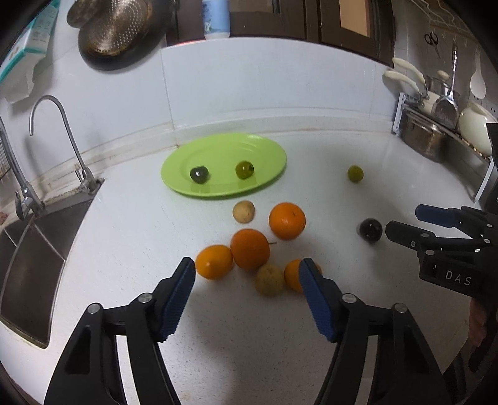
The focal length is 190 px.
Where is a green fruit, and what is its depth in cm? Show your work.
Position in the image: (244, 169)
Edges: (235, 173), (253, 166)
Apparent size = sqrt((253 - 235)^2 + (173 - 166)^2) = 19 px
Actual size ≈ 2.8 cm
Depth = focal length * actual size / apparent size = 190 * 2.8 / 19 = 28.0 cm
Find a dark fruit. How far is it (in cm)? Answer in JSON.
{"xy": [370, 228], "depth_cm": 18.6}
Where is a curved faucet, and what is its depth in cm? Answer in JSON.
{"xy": [89, 182], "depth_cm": 31.7}
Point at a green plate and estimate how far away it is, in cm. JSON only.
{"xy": [220, 152], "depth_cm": 36.4}
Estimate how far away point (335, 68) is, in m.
0.360
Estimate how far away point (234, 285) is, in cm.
17.3
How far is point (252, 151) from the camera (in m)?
0.355
